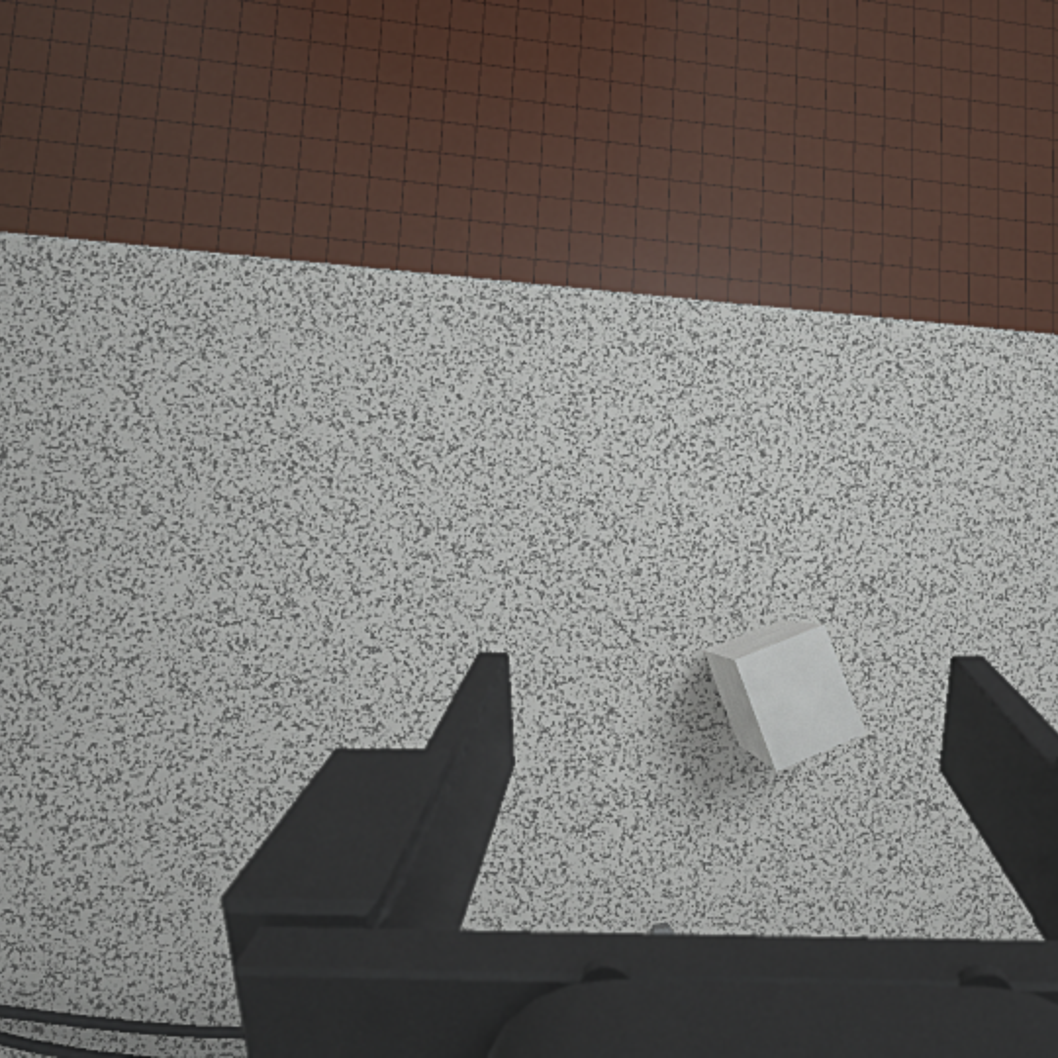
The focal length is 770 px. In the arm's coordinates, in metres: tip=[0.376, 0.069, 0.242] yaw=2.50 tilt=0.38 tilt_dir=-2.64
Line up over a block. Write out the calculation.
Block: pixel (784, 692)
Going straight down, the gripper lands at: (601, 637)
Gap right in the image ≈ 0.076 m
Gap up in the image ≈ -0.021 m
Image right, in the arm's axes = (cos(yaw), sin(yaw)) = (cos(2.50), sin(2.50)) = (-0.801, 0.598)
Image up, in the arm's axes = (-sin(yaw), cos(yaw)) = (-0.598, -0.801)
Move = gap right * image right + gap up * image up = 0.076 * (-0.801, 0.598) + (-0.021) * (-0.598, -0.801) = (-0.048, 0.062) m
Goal = tip + move = (0.376, 0.069) + (-0.048, 0.062) = (0.328, 0.131) m
Length of the move = sqrt((-0.048)^2 + 0.062^2) = 0.078 m
Lined up to begin with (within 0.02 m)? 0.078 >= 0.02, so no
